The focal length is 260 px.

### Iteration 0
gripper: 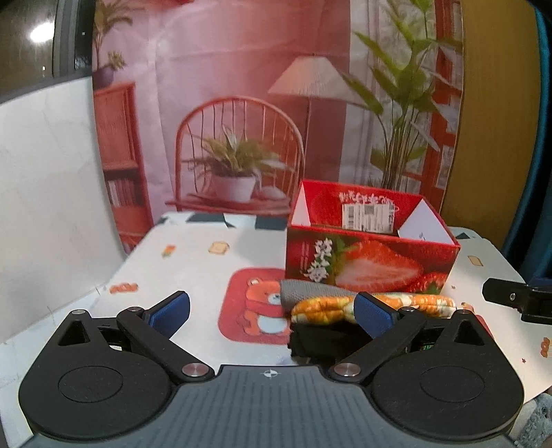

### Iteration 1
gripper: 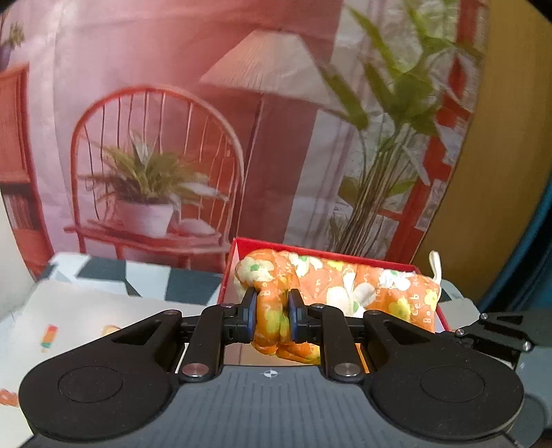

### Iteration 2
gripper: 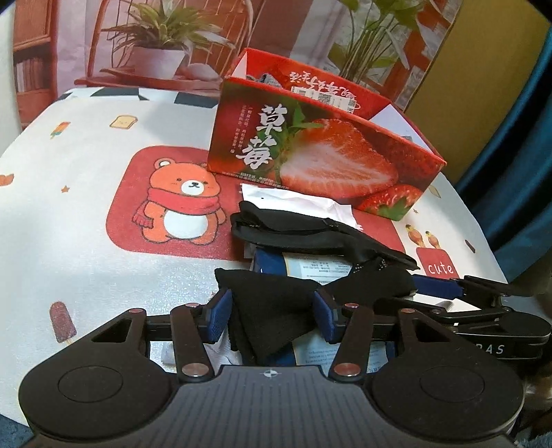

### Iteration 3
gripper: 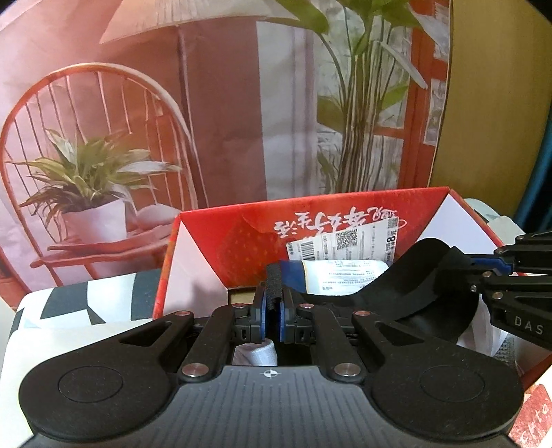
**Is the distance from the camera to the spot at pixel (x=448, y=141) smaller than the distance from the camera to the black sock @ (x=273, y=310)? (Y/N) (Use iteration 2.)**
N

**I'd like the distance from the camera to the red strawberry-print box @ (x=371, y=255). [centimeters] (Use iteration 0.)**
About 39.1 cm

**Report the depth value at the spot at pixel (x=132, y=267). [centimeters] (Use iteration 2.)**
About 20.5 cm

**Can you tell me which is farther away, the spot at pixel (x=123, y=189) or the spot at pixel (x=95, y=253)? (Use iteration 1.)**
The spot at pixel (x=95, y=253)

